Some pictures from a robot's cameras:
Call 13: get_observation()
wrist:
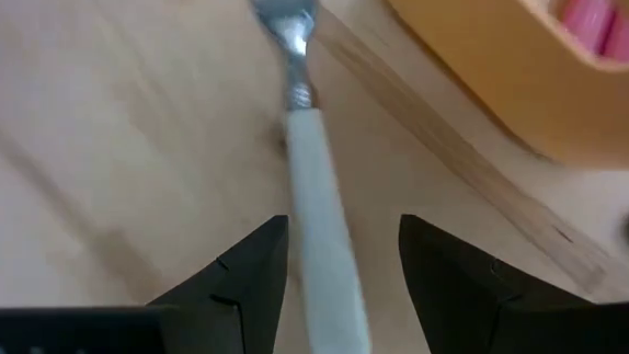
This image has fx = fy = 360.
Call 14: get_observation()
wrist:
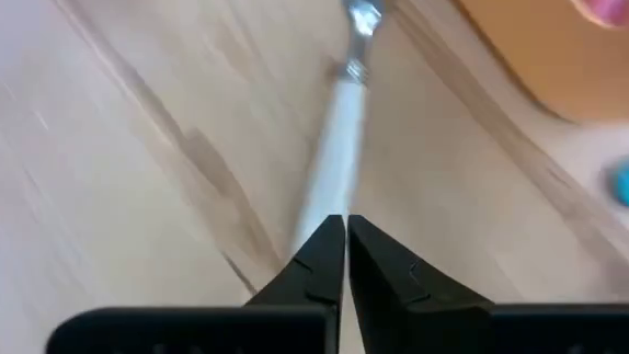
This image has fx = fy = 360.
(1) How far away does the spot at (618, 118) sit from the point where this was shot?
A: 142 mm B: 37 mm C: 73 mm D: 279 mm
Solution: A: 142 mm
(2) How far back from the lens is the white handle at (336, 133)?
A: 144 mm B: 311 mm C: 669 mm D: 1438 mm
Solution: A: 144 mm
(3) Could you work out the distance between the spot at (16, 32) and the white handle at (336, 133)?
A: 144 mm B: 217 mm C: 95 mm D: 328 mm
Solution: A: 144 mm
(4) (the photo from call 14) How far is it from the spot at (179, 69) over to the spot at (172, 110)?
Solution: 18 mm
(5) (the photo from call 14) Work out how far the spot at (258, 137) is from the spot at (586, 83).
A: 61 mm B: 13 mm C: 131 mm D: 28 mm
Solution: C: 131 mm
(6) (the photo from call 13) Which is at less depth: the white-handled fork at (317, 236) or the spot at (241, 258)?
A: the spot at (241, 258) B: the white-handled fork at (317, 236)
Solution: A: the spot at (241, 258)
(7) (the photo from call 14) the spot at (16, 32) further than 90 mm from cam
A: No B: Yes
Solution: B: Yes
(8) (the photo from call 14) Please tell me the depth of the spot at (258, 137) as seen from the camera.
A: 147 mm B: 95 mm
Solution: A: 147 mm
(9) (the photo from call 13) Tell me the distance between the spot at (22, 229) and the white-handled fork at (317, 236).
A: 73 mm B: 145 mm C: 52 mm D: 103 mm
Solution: D: 103 mm
